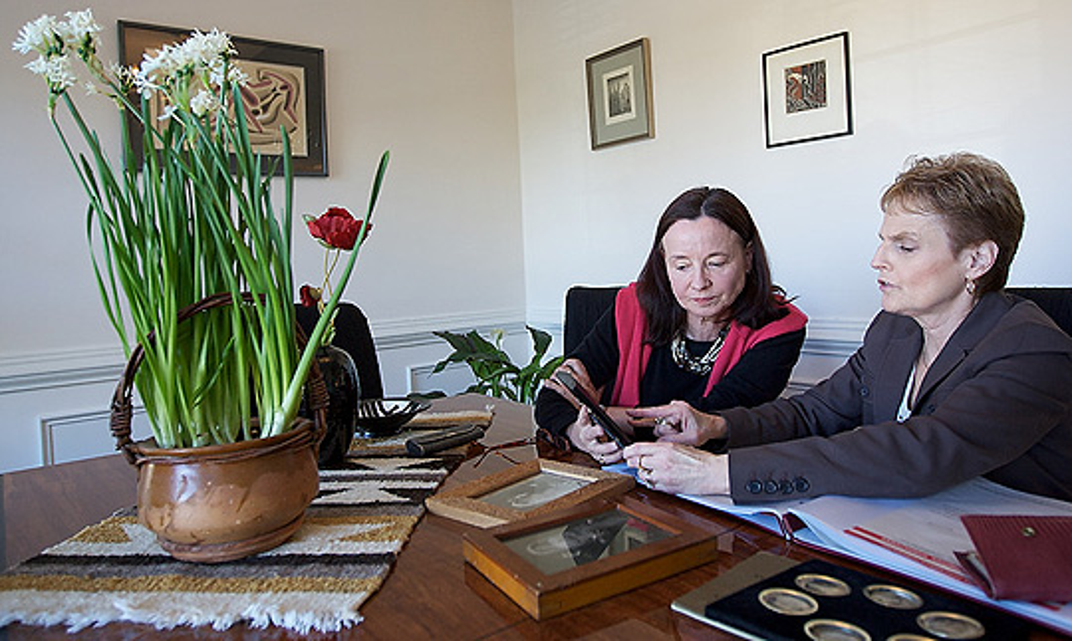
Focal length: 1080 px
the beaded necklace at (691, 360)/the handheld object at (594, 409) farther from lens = The beaded necklace
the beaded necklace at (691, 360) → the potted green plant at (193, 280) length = 105 cm
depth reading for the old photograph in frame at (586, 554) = 101 cm
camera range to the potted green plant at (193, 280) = 110 cm
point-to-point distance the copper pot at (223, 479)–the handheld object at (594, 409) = 57 cm
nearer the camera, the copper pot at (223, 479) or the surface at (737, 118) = The copper pot at (223, 479)
